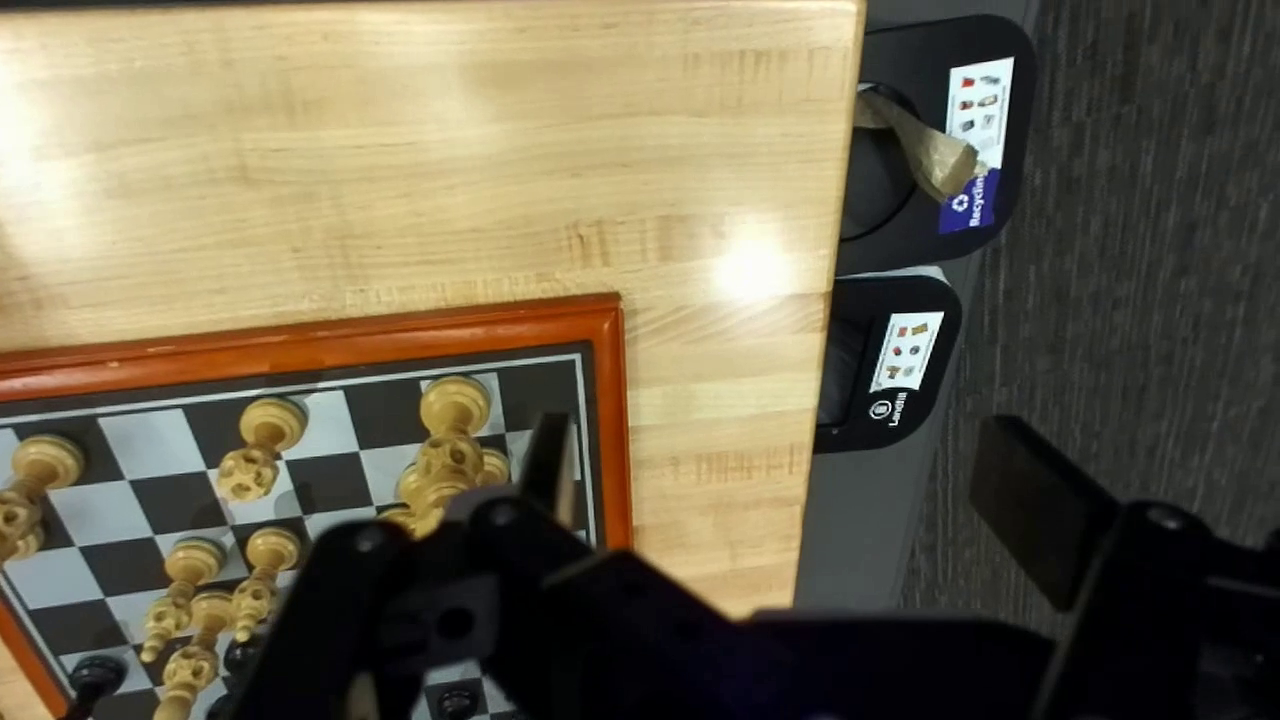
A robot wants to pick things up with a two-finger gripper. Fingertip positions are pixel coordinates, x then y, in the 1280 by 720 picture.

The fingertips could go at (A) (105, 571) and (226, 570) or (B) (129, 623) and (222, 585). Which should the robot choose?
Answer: B

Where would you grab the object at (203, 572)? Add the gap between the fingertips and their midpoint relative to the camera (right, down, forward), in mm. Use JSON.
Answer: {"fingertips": [[141, 592], [211, 611]], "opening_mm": 34, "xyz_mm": [-240, 126, 381]}

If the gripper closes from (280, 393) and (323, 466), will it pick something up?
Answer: No

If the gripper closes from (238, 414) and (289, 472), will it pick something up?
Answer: Yes

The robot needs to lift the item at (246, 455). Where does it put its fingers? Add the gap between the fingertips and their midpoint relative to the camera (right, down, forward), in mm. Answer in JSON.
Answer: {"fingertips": [[212, 427], [309, 462]], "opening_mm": 46, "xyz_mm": [-183, 41, 355]}

